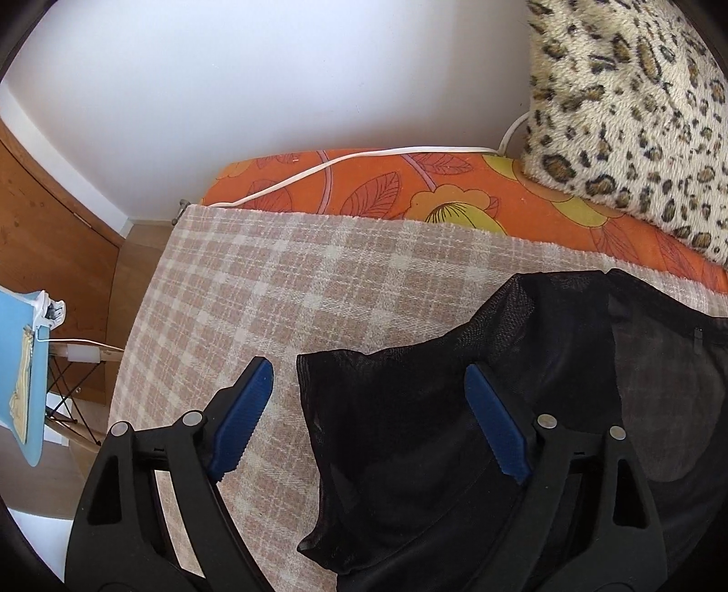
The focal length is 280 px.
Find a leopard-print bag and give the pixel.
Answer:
[637, 91]

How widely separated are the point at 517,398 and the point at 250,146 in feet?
1.475

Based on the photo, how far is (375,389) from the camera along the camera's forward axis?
130 mm

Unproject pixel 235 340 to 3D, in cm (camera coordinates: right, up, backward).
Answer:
(-9.5, -3.8, -18.5)

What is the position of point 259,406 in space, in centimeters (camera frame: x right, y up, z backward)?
(-3.9, -4.4, -9.1)

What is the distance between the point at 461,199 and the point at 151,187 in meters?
0.859

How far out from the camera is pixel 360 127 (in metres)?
0.289

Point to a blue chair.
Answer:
[22,387]

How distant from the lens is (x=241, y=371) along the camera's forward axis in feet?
0.568

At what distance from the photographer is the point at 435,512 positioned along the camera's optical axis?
0.324ft

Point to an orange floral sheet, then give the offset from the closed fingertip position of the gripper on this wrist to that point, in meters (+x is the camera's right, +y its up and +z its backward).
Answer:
(409, 186), offset (0.032, 0.113, -0.074)

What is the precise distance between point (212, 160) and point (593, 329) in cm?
57.7

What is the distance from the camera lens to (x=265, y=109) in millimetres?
295

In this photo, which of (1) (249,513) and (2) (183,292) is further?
(2) (183,292)

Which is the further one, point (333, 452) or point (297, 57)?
point (297, 57)

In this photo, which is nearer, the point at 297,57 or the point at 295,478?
the point at 295,478

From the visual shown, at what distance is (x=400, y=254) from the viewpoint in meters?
0.177

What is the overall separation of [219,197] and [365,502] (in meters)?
0.309

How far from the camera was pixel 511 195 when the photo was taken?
0.178 m

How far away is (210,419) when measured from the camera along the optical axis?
0.219 feet
